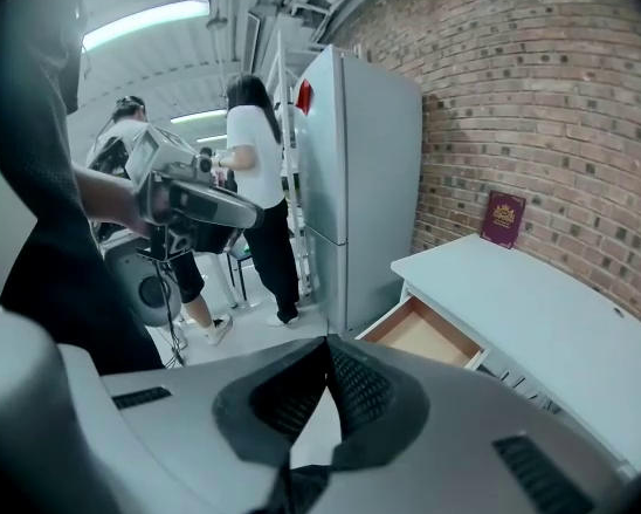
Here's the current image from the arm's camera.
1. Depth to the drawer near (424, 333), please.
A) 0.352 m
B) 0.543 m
B
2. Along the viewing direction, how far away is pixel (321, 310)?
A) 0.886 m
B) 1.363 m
B
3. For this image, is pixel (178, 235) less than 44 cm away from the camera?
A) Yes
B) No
A
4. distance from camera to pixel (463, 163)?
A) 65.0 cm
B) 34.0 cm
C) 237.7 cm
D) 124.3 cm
A
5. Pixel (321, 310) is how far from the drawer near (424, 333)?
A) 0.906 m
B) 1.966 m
A
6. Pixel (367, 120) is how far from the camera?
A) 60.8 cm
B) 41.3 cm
A
